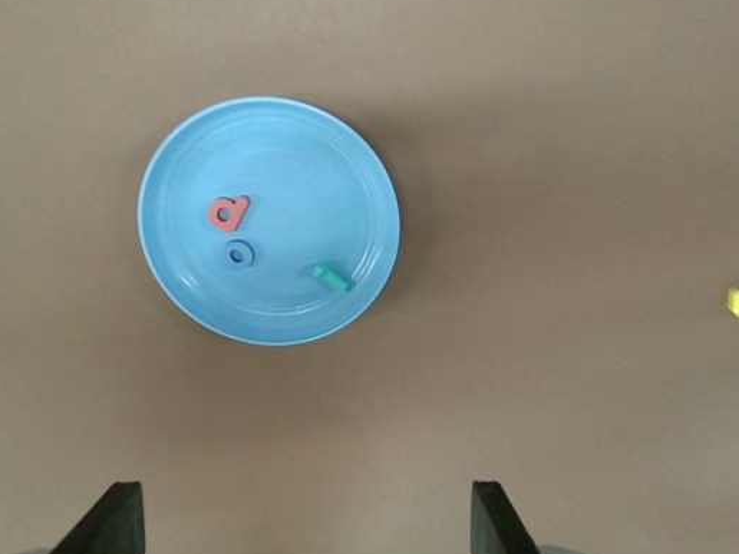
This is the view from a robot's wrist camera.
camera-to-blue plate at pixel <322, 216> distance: 437mm
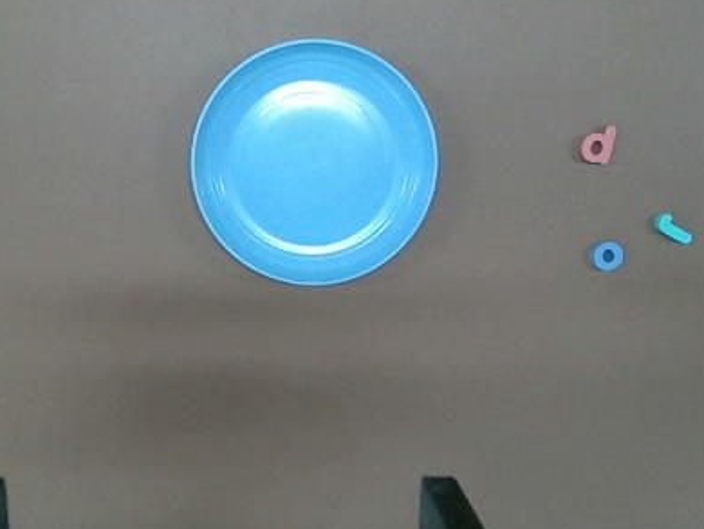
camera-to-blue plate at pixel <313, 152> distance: 578mm
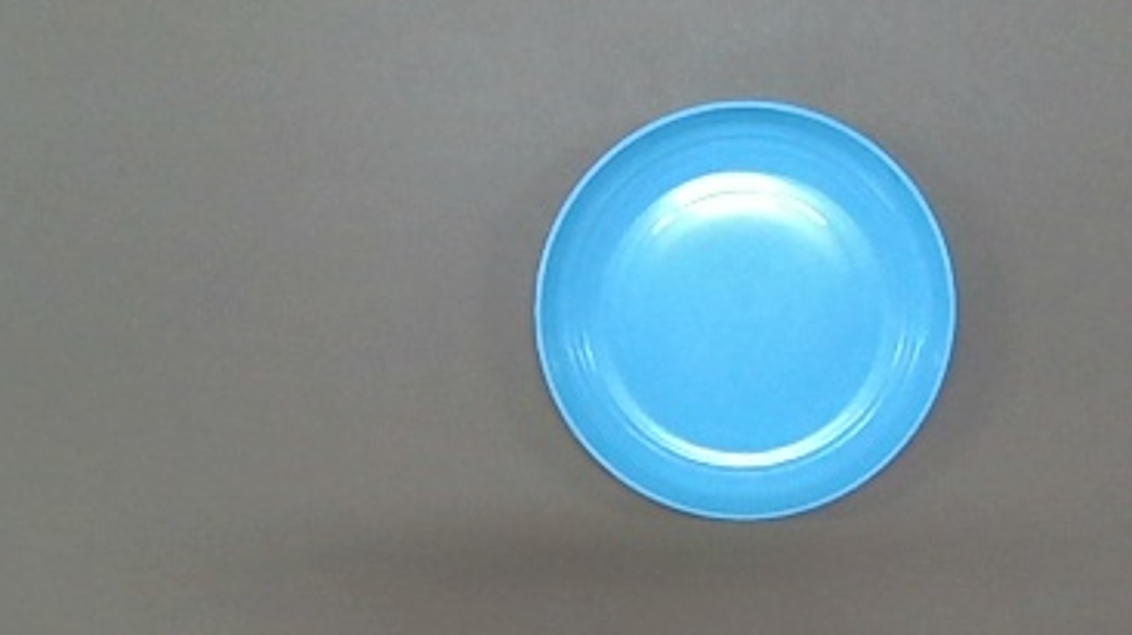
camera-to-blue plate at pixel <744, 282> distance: 579mm
